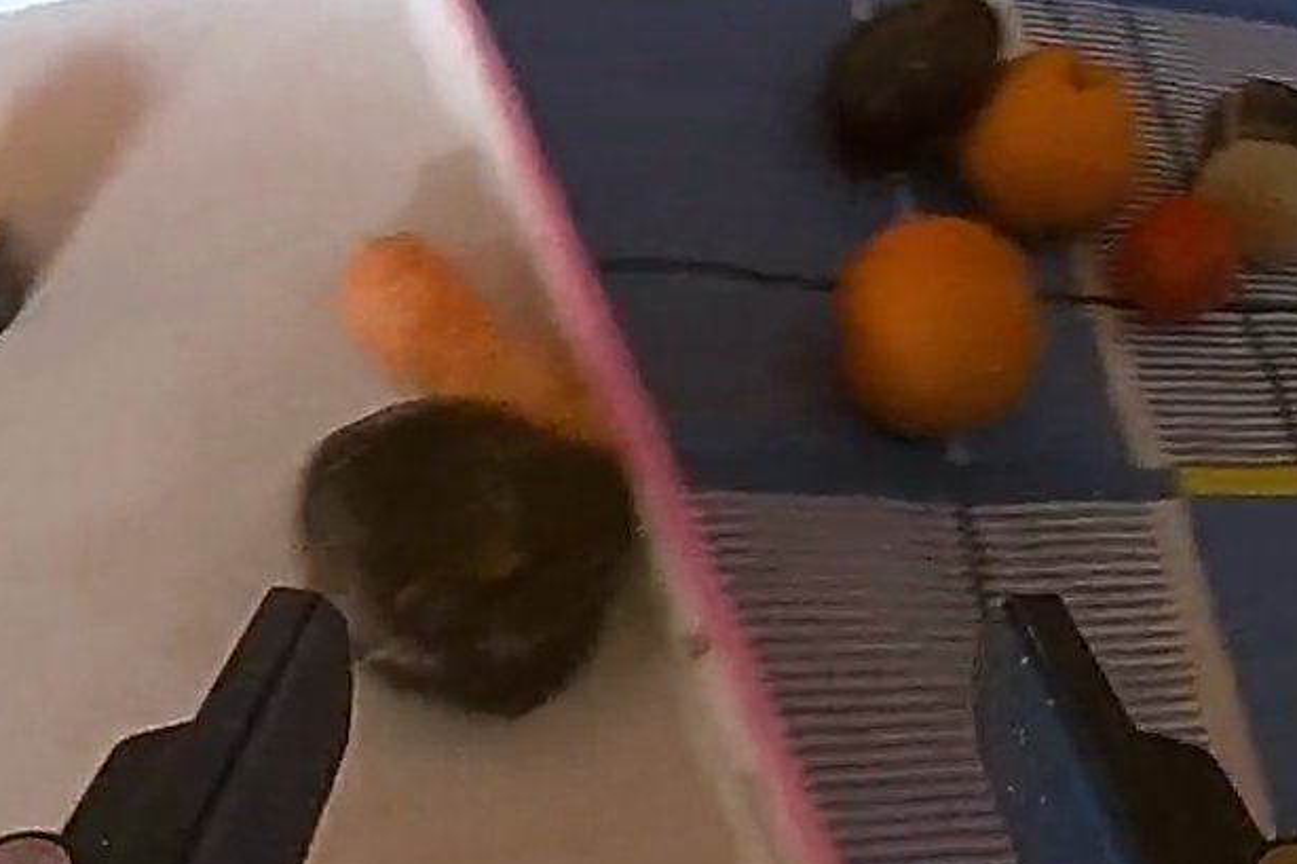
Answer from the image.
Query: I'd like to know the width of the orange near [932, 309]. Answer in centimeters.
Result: I'd say 3.5 cm.
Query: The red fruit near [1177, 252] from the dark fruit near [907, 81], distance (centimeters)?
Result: Straight line: 6.6 cm.
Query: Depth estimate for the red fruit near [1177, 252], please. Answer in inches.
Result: 9.8 in from the camera.
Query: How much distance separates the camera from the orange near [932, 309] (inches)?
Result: The orange near [932, 309] sits about 8.4 in away.
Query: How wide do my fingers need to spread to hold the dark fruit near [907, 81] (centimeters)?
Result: I'd say 4.0 cm.
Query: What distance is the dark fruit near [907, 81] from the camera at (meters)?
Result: The depth is 0.260 m.
